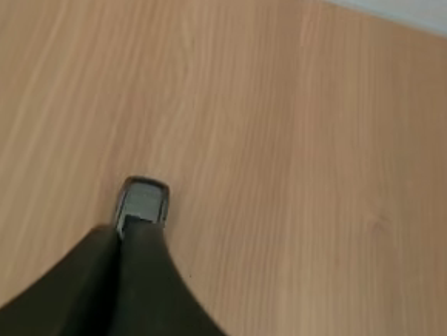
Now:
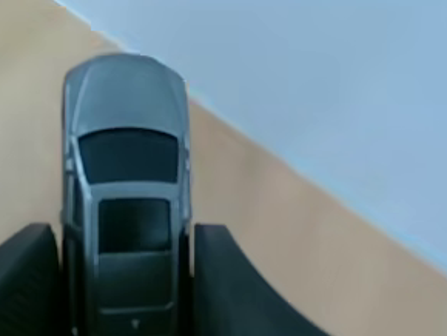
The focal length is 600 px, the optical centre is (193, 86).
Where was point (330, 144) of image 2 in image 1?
out of view
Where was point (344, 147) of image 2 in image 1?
out of view
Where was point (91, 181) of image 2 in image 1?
moved
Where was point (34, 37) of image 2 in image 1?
out of view
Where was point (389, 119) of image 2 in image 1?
out of view
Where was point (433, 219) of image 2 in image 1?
out of view
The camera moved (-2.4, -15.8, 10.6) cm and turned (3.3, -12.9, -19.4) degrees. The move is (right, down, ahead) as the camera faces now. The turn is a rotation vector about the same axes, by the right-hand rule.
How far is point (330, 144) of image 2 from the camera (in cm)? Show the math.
In image 1: out of view, so can't triangulate
Depth ~ 29.0 cm
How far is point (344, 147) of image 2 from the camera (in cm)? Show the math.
In image 1: out of view, so can't triangulate
Depth ~ 28.6 cm
